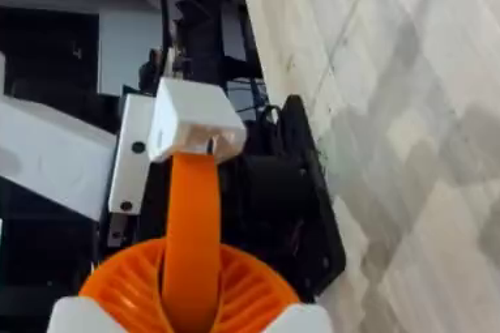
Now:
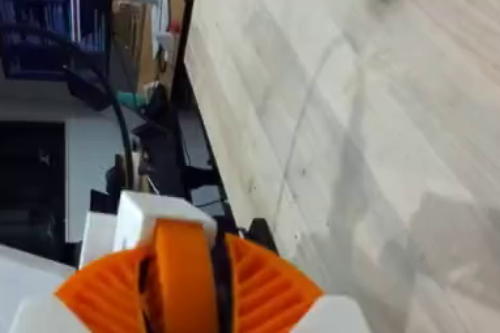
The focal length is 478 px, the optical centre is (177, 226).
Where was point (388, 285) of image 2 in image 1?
[417, 145]
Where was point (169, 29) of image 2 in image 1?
out of view
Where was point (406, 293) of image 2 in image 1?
[434, 151]
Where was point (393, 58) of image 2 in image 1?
out of view
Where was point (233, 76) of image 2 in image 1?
out of view
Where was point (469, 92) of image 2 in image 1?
out of view
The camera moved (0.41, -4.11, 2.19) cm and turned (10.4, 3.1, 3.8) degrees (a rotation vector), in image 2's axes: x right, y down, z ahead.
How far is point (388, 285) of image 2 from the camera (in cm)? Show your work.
Same point in image 1: (417, 145)
Lens distortion: small
Corrected for the turn = (417, 145) rotated by (-10.4, -3.1, -3.8) degrees = (379, 219)
Disparity in y = 219 − 285 = -66 px
Pixels from centre = 219 − 226 = -7 px
Depth = (focal length × move down − pixels from centre × move ahead) / disparity = (478 × (-4.11) − (-7) × 2.19) / (-66) = (-1964.58 − (-15.33)) / (-66) = -1949.25 / (-66) = 29.5 cm
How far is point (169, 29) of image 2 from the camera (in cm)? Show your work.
Same point in image 1: out of view, so can't triangulate
Estimated depth ≈ 95.4 cm
